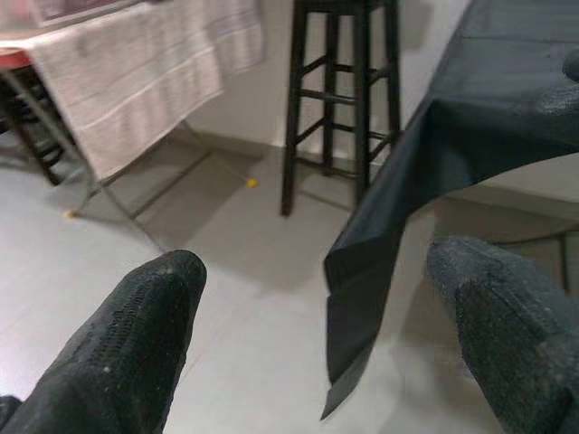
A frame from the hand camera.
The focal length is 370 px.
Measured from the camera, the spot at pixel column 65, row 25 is 56.1 cm away.
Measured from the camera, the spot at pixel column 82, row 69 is 57.1 cm away.
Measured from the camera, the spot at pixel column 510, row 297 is 7.0 cm away.
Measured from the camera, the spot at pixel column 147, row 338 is 6.7 cm away.
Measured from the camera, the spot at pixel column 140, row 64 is 66.0 cm away.
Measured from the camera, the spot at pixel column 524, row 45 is 31.2 cm away.
